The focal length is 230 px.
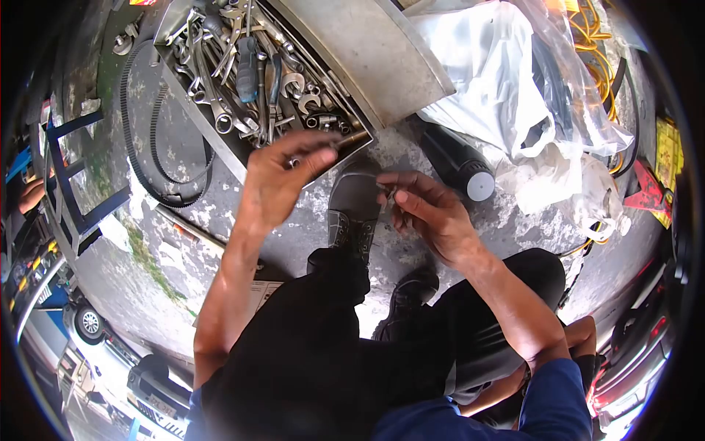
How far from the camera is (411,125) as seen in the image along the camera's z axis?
39.9 cm

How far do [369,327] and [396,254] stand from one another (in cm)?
34.2

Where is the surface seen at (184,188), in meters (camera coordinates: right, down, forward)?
(-0.460, -0.105, 0.525)

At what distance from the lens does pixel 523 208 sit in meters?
0.315

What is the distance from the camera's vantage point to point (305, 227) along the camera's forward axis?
1.838 ft

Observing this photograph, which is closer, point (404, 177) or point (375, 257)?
point (404, 177)

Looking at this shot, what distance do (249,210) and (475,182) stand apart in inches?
9.83

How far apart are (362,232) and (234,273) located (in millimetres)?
259

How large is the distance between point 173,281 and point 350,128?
1006 millimetres

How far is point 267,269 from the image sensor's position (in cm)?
61.3

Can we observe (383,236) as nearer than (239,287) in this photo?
No

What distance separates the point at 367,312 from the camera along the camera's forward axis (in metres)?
0.723

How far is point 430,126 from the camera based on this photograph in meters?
0.382

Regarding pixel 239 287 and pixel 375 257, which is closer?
pixel 239 287

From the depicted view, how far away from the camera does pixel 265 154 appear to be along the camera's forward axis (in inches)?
8.47

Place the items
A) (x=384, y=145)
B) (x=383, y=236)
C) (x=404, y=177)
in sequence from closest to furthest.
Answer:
(x=404, y=177), (x=384, y=145), (x=383, y=236)

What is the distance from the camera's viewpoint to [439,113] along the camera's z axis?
32.3 centimetres

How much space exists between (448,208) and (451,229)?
2.8cm

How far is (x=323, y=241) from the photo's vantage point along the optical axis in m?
0.577

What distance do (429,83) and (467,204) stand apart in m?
0.313

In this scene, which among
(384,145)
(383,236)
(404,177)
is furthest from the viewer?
(383,236)

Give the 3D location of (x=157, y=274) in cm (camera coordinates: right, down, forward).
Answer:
(-89.1, 23.6, 78.8)

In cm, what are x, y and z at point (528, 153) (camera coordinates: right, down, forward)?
(30.5, -11.8, 27.0)
